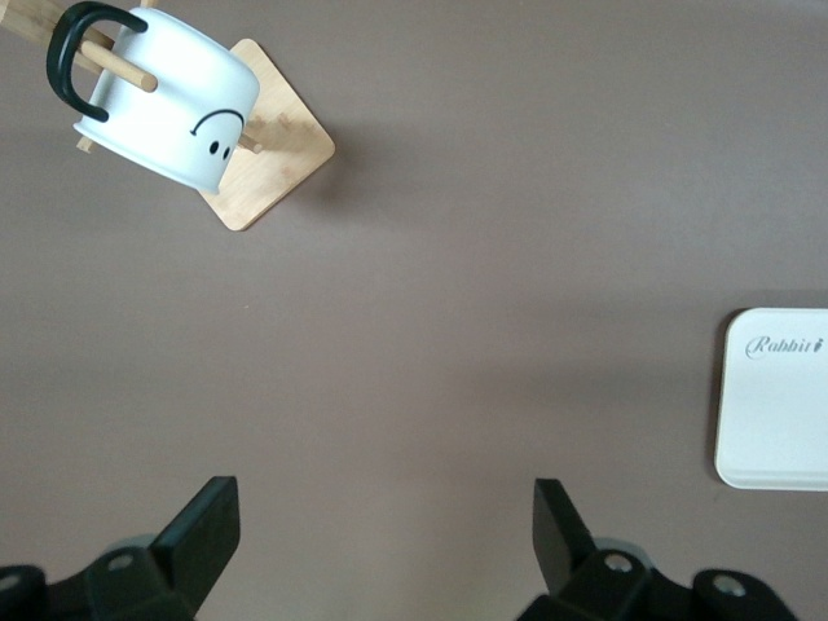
[request] Report the distance the cup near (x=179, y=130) lies ahead of the fingertips along the gripper's heading. Answer in mm.
[reply] 150
[request] how do i move the hand so it points straight at the cup, left/right and up/down
Answer in mm.
[reply] 134 to the left, then 162 up
